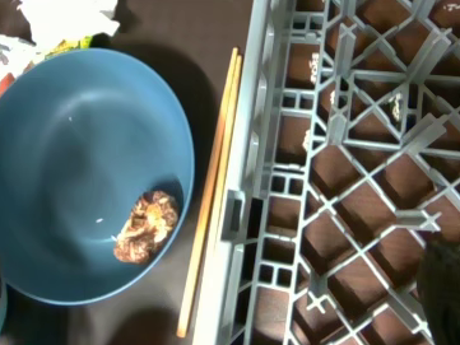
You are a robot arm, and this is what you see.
### Would the NumPy slice img[:, :img.shape[1] // 2] include the white tissue?
a. yes b. no
a

### If the two vertical halves of the frame changed places, would the white tissue be found to the right of the centre line?
a. yes b. no
a

